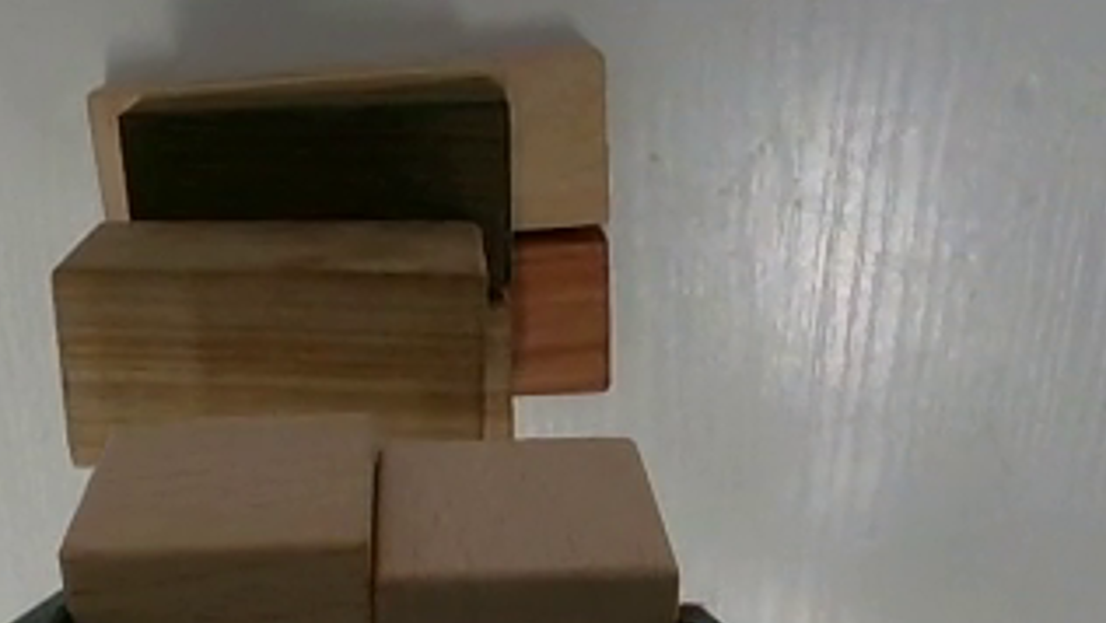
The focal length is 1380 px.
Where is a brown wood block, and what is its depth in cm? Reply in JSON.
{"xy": [187, 320], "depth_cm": 18.5}
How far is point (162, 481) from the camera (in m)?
0.140
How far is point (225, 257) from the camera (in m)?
0.189
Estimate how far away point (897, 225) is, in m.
0.255
